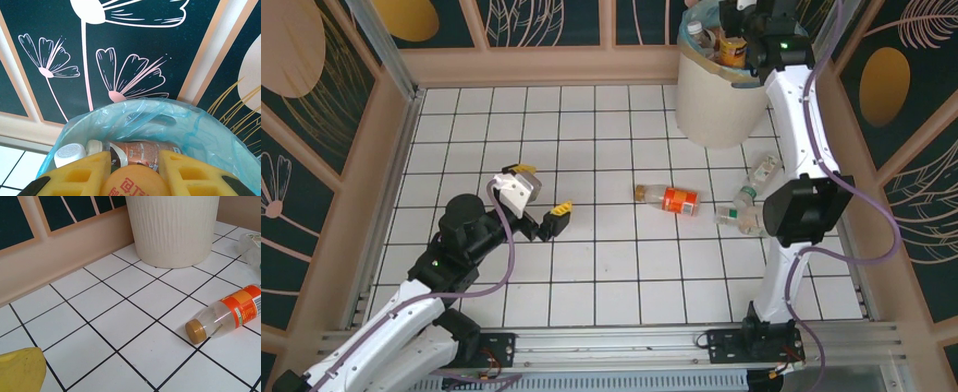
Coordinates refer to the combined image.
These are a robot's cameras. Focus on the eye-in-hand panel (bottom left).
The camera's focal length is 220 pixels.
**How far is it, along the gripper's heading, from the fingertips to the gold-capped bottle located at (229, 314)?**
0.244 metres ahead.

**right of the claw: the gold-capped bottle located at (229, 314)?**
yes

